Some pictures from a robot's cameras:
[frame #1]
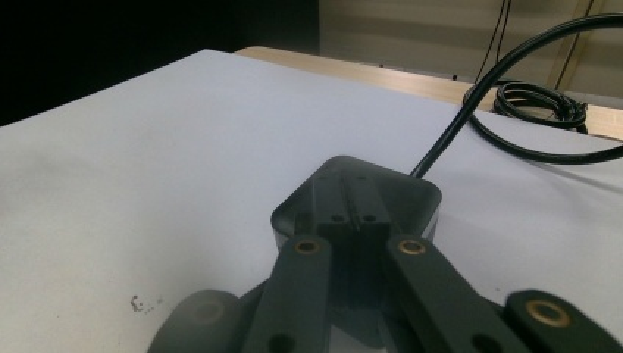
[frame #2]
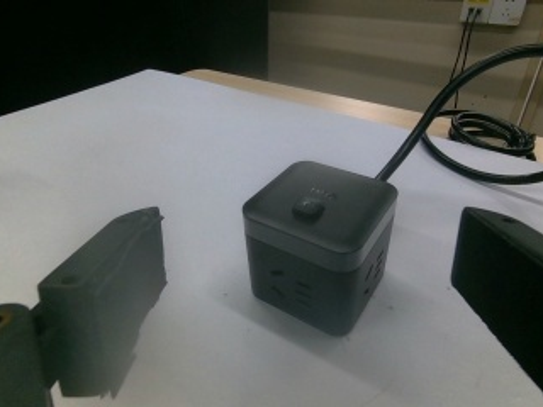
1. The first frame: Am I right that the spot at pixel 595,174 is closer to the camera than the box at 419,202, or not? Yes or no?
no
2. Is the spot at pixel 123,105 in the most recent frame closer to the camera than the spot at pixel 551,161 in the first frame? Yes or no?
no
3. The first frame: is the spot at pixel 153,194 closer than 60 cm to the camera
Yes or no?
yes
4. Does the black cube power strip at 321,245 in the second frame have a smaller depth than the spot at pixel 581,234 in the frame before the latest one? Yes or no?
yes
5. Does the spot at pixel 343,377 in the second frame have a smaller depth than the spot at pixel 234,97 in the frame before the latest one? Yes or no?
yes
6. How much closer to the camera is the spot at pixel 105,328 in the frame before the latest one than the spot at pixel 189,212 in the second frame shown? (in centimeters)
10.0 cm
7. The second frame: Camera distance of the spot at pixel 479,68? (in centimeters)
21.5 cm
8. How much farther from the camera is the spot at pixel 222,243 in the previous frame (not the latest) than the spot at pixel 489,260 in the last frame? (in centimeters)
11.6 cm
